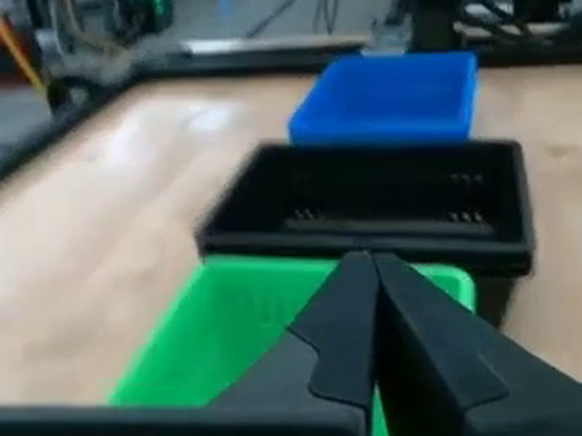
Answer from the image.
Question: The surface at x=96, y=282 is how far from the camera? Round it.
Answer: ~39 centimetres

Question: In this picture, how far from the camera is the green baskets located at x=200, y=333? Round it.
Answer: ~25 centimetres

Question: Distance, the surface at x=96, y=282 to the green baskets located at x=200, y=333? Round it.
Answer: ~16 centimetres

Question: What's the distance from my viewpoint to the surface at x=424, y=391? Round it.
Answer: ~7 centimetres

